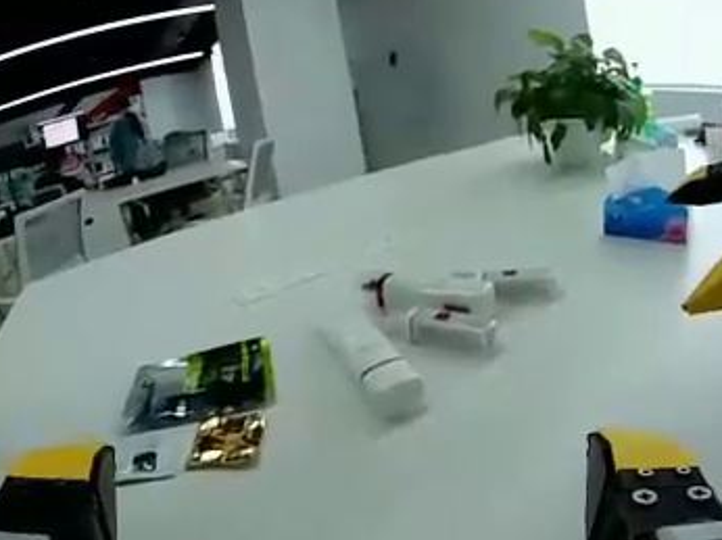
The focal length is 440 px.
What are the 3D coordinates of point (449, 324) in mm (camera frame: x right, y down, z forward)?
(83, 52, 409)

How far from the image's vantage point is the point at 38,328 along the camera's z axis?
0.621 meters

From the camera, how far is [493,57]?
272.2 cm

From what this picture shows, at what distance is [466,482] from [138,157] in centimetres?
389.5

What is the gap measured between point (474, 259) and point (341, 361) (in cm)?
27.7

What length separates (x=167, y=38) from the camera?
203.88 inches

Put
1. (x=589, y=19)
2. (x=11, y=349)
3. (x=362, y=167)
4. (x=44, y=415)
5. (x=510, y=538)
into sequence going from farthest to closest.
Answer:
(x=362, y=167)
(x=589, y=19)
(x=11, y=349)
(x=44, y=415)
(x=510, y=538)

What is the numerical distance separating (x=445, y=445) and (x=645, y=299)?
0.289m

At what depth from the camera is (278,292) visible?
61.4 centimetres

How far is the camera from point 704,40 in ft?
5.027

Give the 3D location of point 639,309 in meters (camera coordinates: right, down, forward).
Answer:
(0.292, 0.046, 0.397)

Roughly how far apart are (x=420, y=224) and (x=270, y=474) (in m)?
0.579

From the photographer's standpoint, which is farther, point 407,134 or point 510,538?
point 407,134

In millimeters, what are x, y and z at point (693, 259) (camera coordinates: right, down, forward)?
(436, -5, 459)

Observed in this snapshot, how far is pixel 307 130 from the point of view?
299.5 cm

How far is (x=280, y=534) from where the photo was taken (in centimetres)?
24.6

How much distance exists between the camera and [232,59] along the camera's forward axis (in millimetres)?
2949

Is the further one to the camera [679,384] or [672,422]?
[679,384]

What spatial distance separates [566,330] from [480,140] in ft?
9.741

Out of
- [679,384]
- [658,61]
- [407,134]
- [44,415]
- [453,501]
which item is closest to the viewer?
[453,501]

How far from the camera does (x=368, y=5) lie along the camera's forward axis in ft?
11.699

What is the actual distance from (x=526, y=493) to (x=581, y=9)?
8.962 ft

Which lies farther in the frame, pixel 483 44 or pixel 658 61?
pixel 483 44
